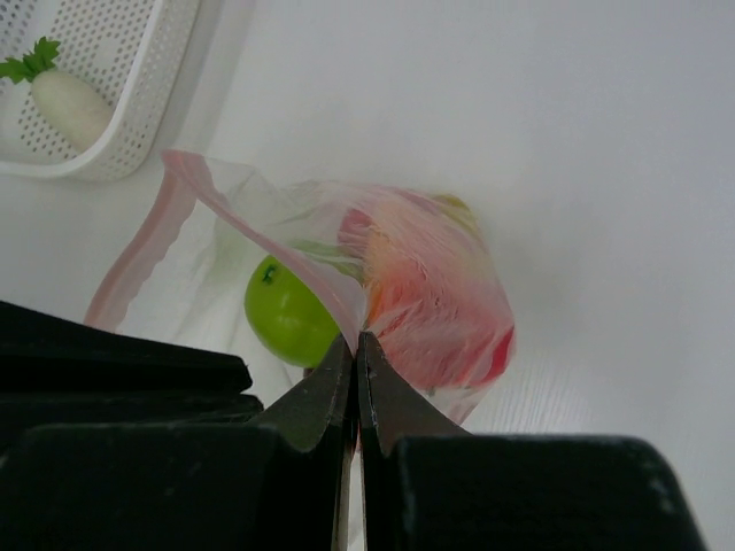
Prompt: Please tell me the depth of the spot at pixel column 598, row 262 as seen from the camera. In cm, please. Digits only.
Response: 41.8

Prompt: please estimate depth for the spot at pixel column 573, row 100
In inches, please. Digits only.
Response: 17.6

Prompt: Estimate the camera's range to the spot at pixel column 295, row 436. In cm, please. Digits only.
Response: 6.9

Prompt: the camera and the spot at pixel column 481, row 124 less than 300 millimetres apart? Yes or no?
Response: no

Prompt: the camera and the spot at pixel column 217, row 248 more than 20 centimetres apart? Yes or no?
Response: yes

